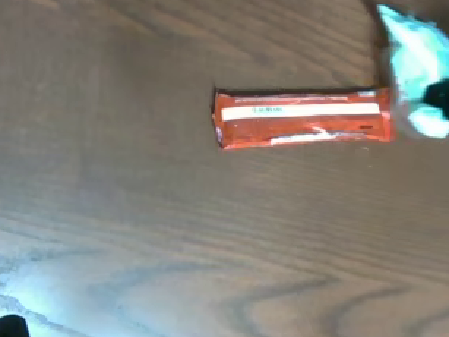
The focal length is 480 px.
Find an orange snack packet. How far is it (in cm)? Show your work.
Position in the image: (284, 117)
Opposite edges: (302, 95), (303, 142)
Span in the image = sqrt((303 - 302)^2 + (142 - 95)^2) = 47 px
Real span: about 4.2 cm
Depth = focal length * real span / span in the image = 480 * 4.2 / 47 = 42.9 cm
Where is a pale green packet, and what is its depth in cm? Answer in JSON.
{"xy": [423, 50], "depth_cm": 37.7}
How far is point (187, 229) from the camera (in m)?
0.407
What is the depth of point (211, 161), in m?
0.412
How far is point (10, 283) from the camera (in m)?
0.363
